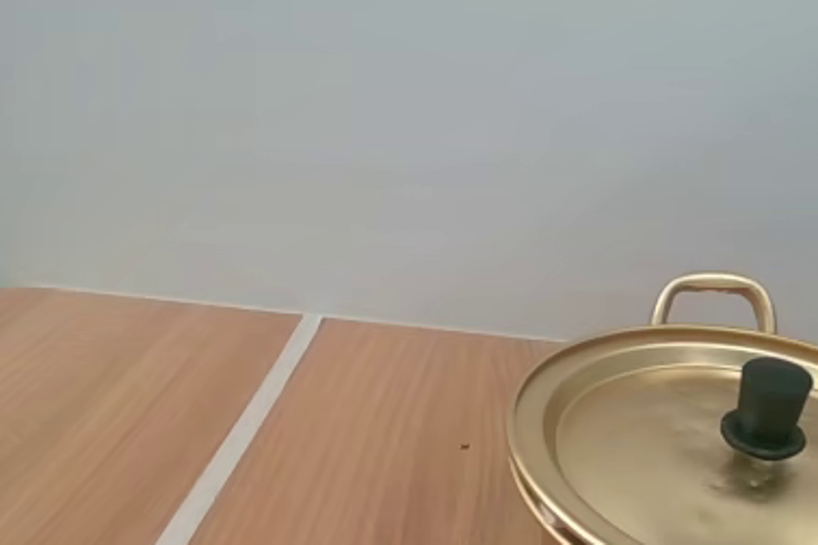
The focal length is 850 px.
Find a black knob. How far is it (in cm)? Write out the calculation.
Position in the image: (767, 407)
Edge pixels: (758, 459), (774, 356)
Span in pixels = √((774 − 758)² + (459 − 356)²) = 104 px
Real span ≈ 3.4 cm
Depth = focal length × real span ÷ span in pixels = 850 × 3.4 ÷ 104 = 27.8 cm
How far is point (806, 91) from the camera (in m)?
0.415
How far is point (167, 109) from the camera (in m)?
0.449
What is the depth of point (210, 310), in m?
0.502
